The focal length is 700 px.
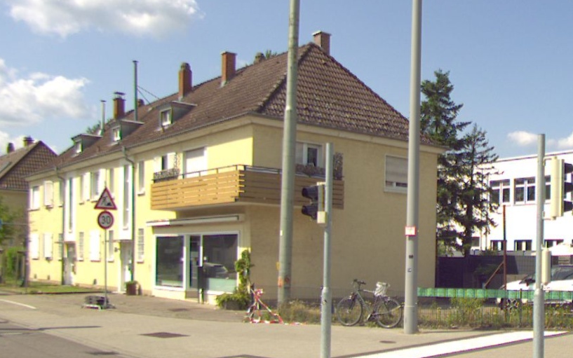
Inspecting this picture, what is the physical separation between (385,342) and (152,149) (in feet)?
65.0

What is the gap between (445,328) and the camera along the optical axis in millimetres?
15714

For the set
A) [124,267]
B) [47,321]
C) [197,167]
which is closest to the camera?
[47,321]

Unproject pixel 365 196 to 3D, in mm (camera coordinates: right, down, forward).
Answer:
(3025, 638, 26853)

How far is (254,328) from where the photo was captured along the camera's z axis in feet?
54.2

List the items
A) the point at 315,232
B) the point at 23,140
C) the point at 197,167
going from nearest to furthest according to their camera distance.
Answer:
the point at 315,232 < the point at 197,167 < the point at 23,140

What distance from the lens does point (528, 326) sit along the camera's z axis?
50.0ft

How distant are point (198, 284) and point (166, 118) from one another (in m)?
9.32

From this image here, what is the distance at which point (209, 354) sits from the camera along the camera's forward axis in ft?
41.4

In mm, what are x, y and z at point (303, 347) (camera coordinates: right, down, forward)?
(312, 3066, 13159)

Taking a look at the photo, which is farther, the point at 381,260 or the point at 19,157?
the point at 19,157

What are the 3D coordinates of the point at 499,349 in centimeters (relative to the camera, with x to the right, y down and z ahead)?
(388, 299, 1219)

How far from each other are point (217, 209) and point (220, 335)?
10.8m

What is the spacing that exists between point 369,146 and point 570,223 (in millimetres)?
32295

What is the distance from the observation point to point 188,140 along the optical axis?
28536mm

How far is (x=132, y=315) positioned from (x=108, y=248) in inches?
577

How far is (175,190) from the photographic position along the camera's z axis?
87.8 feet

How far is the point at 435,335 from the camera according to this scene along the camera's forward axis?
14393 mm

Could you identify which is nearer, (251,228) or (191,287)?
(251,228)

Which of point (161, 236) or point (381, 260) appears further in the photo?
point (161, 236)

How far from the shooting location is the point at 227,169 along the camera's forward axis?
1012 inches

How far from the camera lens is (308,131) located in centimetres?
2559

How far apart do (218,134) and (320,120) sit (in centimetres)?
372
